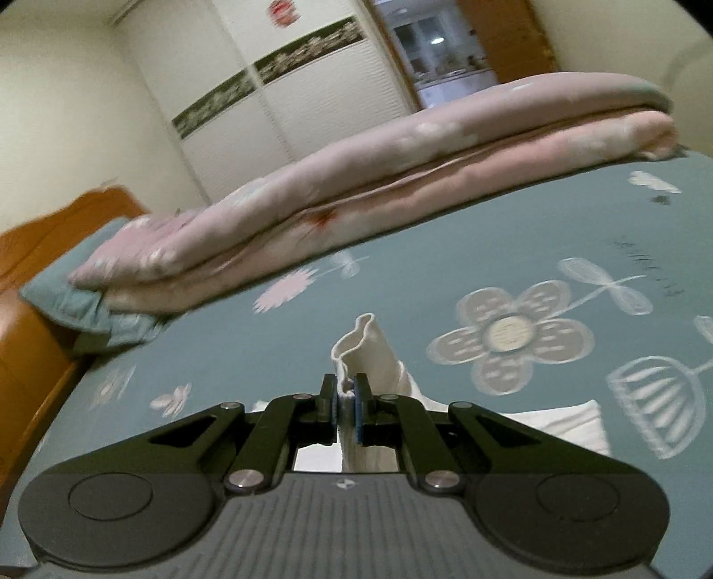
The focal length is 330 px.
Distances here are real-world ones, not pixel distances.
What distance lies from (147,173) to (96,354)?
1.433m

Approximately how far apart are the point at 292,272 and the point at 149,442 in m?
0.663

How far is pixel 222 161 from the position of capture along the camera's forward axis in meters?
2.114

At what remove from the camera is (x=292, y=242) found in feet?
2.325

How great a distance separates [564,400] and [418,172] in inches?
20.53

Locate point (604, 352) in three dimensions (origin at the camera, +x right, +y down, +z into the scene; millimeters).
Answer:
(241, 42, 239)

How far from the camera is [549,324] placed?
30.3 centimetres

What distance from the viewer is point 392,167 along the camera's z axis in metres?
0.615

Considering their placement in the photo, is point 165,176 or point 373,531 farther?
point 165,176

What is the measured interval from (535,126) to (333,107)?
1.676m

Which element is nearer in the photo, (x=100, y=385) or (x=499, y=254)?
(x=499, y=254)

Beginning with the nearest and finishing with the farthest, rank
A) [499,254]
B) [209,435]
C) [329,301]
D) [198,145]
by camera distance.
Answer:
[209,435] → [499,254] → [329,301] → [198,145]

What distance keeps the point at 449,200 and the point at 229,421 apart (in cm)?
63.2

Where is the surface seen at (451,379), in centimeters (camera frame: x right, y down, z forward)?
(10.3, 7.1, 31.1)

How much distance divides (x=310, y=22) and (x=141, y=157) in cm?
141.5

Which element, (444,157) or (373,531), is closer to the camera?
(373,531)

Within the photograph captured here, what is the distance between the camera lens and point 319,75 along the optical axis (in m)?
1.740

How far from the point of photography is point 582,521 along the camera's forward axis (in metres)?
0.037

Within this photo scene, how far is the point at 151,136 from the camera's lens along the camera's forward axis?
72.45 inches

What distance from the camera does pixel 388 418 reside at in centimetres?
9.0

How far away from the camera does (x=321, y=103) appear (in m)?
1.842

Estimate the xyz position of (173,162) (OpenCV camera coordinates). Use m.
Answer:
(-1.272, -1.064, 2.035)

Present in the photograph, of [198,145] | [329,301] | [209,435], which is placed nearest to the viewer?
[209,435]
